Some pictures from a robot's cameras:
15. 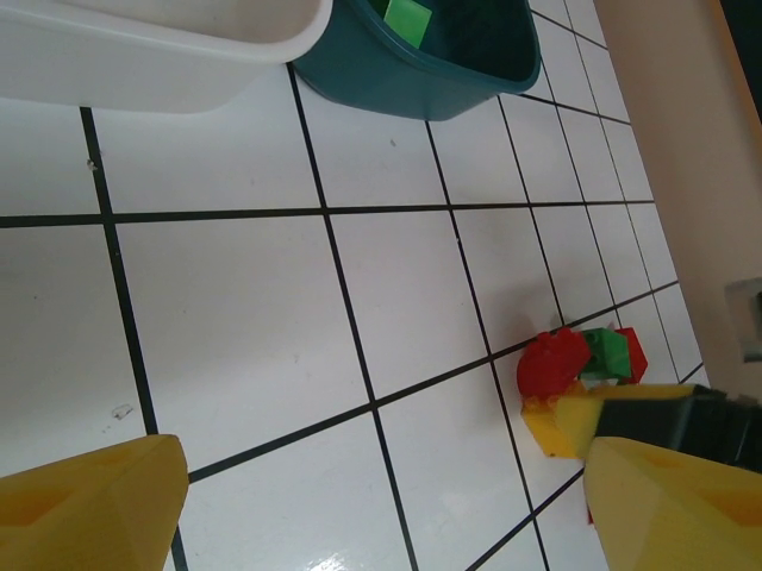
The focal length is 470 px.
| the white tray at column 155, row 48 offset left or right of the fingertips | left 0.066 metres |
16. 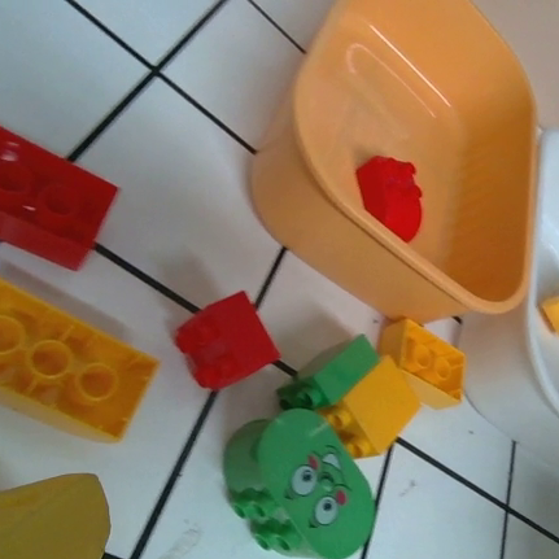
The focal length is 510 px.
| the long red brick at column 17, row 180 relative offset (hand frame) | left 0.118 metres; up 0.036 metres; forward 0.108 metres |
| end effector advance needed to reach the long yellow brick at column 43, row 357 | 0.073 metres |
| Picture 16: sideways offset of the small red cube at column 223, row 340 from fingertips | left 0.051 metres |
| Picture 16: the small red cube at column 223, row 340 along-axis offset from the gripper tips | 0.103 metres |
